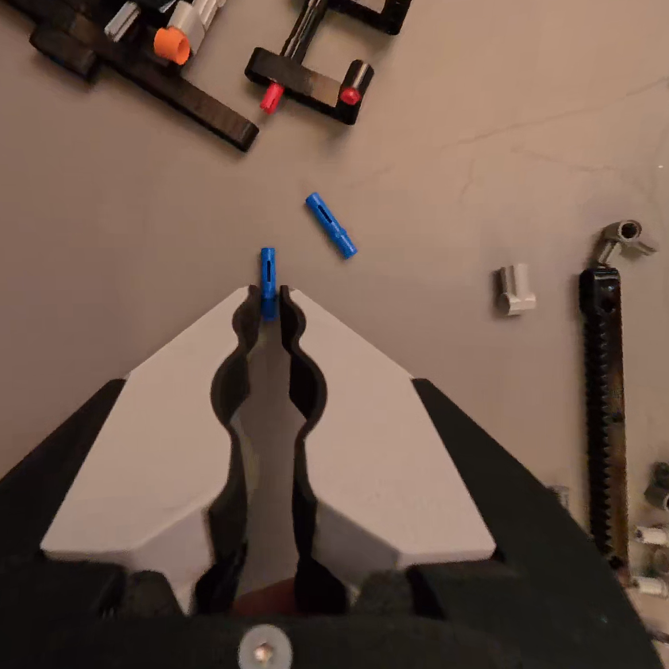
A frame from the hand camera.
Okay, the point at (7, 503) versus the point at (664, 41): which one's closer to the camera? The point at (7, 503)
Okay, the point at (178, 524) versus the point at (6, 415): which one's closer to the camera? The point at (178, 524)
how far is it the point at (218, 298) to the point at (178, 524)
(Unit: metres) 0.099 metres
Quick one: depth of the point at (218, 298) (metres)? 0.153 metres
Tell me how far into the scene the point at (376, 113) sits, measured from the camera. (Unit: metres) 0.157 metres
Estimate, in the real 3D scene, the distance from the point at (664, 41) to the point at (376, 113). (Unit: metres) 0.094 metres
